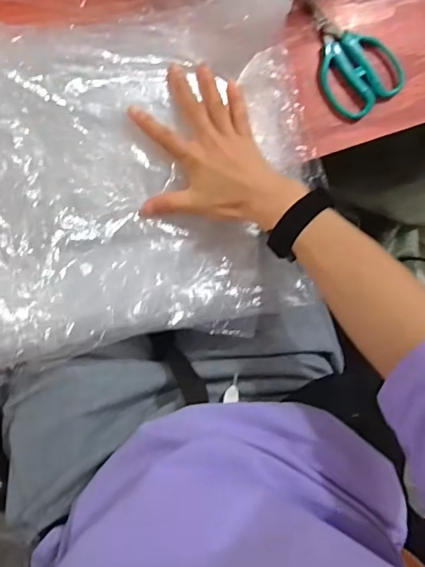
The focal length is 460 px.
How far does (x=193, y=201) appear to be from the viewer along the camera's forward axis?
1.463ft

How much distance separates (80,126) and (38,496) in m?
0.351

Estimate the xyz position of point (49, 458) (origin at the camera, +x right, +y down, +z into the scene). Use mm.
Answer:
(-154, 163, 425)

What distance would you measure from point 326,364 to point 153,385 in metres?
0.188

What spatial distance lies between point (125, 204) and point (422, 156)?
489 millimetres

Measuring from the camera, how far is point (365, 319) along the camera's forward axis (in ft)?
1.213

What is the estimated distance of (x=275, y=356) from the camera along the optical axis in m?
0.492

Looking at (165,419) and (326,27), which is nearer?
(165,419)

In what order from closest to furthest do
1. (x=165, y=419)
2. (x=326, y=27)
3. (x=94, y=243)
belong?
(x=165, y=419) → (x=94, y=243) → (x=326, y=27)

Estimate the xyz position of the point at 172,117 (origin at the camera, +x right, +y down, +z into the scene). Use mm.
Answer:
(-41, -168, 454)

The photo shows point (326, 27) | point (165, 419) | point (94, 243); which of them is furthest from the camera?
point (326, 27)

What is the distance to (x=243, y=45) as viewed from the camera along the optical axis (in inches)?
17.78

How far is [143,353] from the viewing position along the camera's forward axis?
50.4 centimetres

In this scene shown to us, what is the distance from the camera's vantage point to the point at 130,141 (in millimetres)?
453

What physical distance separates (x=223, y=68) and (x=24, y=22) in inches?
8.05

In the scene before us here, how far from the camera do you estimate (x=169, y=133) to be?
17.75 inches

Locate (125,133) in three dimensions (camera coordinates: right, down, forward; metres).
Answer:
(-0.089, -0.151, 0.449)

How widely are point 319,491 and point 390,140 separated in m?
0.551

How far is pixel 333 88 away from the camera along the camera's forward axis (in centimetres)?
50.8

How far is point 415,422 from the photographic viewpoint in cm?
34.6

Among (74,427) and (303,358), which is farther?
(303,358)

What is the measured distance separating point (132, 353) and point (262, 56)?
0.340 m
